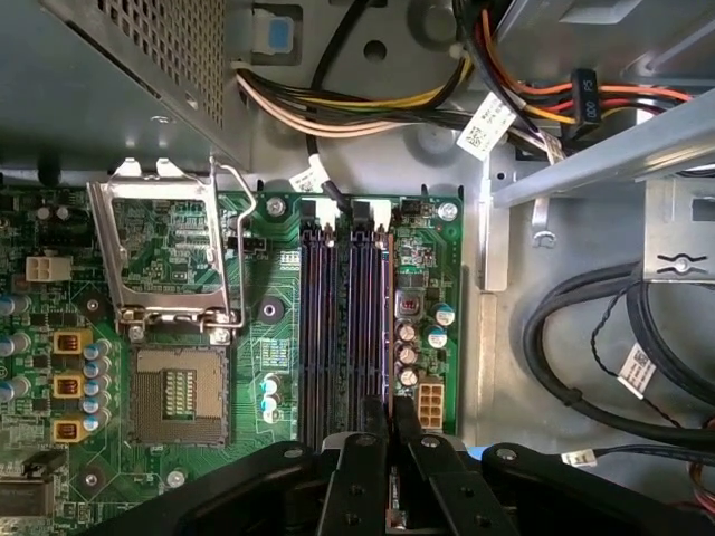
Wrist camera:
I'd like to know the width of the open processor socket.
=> Looks like 41 millimetres.
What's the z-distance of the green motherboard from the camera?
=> Close to 186 millimetres.
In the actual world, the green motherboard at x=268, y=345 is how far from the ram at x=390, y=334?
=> The distance is about 53 millimetres.
